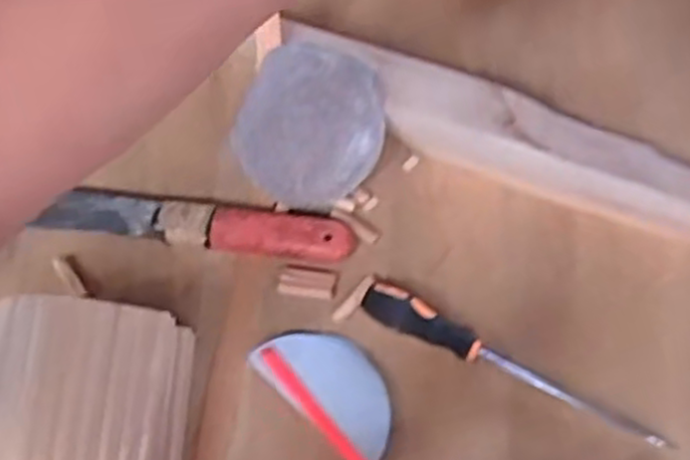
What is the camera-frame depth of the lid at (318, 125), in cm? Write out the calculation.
Edges: (308, 41), (308, 208)
Real span parallel to the image plane ~ 12.4 cm
Apparent span = 208 - 41 = 167 px
Focal length ~ 750 px
Depth = focal length * real span / apparent span = 750 * 12.4 / 167 = 55.7 cm
